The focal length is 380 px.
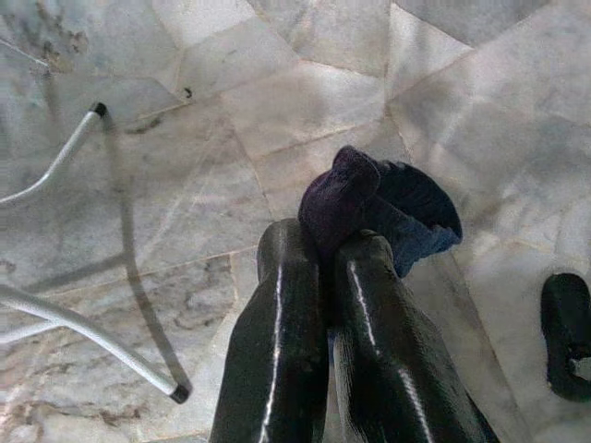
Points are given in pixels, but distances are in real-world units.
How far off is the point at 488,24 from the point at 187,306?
72.3 cm

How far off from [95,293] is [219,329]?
0.254m

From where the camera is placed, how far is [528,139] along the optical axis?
2.042ft

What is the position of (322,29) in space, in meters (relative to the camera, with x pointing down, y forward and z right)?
(-0.349, 0.683, 0.045)

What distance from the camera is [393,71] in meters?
0.658

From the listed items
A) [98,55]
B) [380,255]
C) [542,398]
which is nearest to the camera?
[380,255]

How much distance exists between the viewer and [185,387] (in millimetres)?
670

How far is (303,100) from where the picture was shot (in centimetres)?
67.8

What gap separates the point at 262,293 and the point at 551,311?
0.663 meters

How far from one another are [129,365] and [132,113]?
0.464m

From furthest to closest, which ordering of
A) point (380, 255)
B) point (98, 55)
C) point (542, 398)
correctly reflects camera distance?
point (98, 55)
point (542, 398)
point (380, 255)

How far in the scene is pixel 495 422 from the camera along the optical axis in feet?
1.959

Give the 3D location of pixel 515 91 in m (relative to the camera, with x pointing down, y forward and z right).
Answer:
(-0.218, 0.630, 0.368)

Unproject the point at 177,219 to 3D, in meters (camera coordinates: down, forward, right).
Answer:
(-0.003, 0.693, -0.222)

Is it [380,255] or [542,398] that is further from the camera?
[542,398]

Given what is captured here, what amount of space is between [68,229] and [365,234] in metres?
0.792

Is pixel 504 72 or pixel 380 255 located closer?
pixel 380 255

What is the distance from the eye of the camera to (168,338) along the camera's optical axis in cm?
68.0

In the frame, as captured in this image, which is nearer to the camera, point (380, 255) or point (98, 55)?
point (380, 255)

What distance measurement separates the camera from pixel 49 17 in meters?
0.778

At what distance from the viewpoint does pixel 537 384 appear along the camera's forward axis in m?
0.591

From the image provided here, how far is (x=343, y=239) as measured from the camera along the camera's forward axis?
3.20 inches

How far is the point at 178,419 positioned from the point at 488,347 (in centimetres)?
54.8
